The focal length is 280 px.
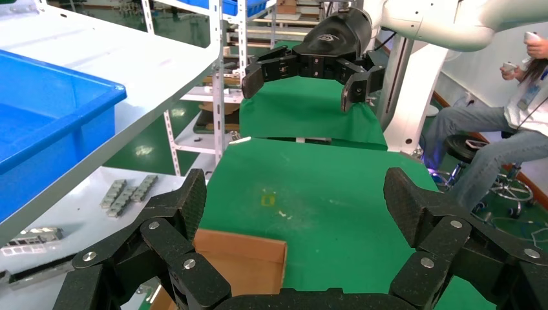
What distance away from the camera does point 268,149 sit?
0.871 m

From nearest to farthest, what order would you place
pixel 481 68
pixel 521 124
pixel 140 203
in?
1. pixel 140 203
2. pixel 521 124
3. pixel 481 68

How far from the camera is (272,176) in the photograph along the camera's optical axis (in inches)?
29.73

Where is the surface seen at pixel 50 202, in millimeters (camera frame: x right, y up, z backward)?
(-216, -42, -267)

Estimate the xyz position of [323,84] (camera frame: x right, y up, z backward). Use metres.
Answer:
(0.246, 0.376, -1.423)

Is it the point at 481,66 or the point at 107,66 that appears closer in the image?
the point at 107,66

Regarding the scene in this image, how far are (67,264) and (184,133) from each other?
134.3cm

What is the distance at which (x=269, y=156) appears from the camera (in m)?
0.834

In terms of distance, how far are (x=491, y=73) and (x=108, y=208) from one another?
10.696 ft

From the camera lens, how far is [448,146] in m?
1.783

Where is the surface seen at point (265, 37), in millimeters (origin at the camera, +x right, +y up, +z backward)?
(-84, 1145, -2642)

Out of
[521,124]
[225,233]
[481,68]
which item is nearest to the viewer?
[225,233]

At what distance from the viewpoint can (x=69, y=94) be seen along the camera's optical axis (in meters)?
0.353

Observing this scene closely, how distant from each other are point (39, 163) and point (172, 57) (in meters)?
0.417

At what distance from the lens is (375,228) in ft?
2.023

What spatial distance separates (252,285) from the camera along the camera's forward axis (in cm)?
48.6

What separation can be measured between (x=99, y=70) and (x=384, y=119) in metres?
1.747

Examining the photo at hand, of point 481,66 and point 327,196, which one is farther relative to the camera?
point 481,66

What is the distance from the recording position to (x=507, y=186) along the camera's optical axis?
1.928 meters

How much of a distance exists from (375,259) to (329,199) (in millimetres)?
181

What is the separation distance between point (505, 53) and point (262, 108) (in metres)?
2.498

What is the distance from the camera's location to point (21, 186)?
0.241 meters

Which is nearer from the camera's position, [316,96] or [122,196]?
[122,196]
